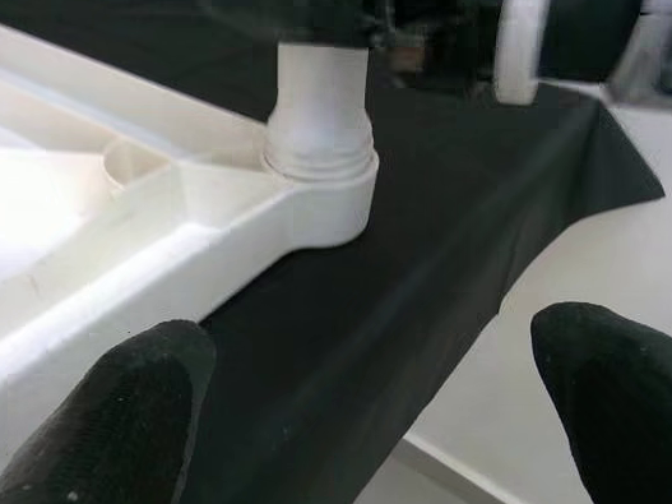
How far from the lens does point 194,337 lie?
9.1 centimetres

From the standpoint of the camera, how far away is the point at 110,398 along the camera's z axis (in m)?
0.07

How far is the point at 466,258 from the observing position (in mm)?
293

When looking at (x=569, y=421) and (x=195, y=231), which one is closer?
(x=569, y=421)

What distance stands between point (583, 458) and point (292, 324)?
150 mm

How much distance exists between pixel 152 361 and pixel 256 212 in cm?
15.3

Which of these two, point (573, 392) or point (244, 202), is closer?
point (573, 392)

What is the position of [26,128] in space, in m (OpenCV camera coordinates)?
(-0.182, -0.072, 0.307)

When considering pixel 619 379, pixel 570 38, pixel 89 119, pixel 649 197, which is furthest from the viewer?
pixel 649 197

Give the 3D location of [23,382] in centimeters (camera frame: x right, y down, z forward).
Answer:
(-9.5, 4.0, 15.7)

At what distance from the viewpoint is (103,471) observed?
60 mm

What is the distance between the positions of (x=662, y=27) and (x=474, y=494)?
881mm

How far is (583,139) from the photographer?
17.25 inches

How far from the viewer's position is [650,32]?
0.407 feet

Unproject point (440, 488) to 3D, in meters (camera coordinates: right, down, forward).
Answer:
(0.185, 0.419, 0.907)

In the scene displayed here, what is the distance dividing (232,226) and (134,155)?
8.3 centimetres

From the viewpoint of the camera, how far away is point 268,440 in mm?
178

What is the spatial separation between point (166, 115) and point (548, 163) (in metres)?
0.27

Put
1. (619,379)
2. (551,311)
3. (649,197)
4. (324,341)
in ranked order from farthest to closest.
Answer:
(649,197), (324,341), (551,311), (619,379)

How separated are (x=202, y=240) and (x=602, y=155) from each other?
15.26 inches

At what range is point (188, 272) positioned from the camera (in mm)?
202

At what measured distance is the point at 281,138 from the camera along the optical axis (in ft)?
0.76

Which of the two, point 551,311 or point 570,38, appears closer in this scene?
point 551,311
